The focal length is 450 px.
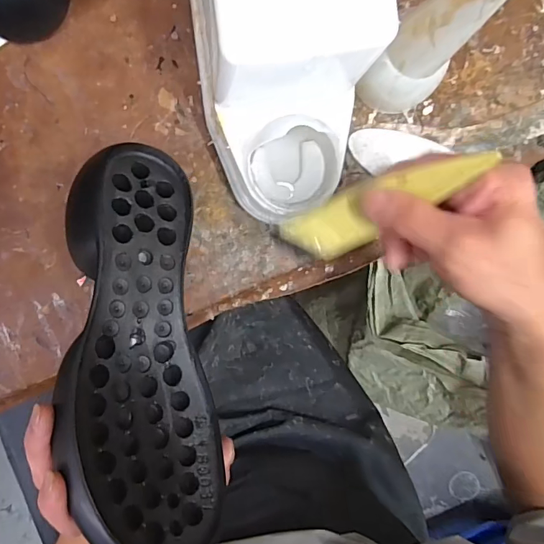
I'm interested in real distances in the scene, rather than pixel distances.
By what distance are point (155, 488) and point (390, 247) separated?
203 mm

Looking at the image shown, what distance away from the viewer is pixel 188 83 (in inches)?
13.98

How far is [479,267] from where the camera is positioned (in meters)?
0.259

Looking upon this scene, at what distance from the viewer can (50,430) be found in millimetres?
221

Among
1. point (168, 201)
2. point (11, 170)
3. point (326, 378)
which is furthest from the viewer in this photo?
point (326, 378)

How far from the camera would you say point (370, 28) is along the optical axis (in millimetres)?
263

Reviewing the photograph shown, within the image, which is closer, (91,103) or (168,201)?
(168,201)

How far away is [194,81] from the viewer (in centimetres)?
35.5

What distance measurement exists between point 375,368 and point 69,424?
78.8 cm

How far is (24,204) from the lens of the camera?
0.334 metres

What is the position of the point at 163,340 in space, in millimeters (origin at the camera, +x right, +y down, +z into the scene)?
(-69, 43, 271)

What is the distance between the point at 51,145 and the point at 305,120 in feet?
0.647

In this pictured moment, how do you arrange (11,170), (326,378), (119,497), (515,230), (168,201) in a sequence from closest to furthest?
(119,497)
(515,230)
(168,201)
(11,170)
(326,378)

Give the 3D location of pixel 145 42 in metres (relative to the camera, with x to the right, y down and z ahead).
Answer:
(-0.102, -0.180, 0.347)

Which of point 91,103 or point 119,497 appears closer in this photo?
point 119,497

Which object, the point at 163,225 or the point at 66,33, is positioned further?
the point at 66,33

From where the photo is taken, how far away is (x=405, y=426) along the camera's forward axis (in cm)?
117.0

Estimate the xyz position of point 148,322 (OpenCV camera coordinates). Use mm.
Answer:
(-78, 31, 267)

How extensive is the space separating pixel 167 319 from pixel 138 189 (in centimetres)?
8.5

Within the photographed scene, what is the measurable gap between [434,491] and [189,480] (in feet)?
3.525

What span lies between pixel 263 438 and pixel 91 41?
1.348 ft

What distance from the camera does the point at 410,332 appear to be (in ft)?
2.195

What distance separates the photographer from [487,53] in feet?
1.304
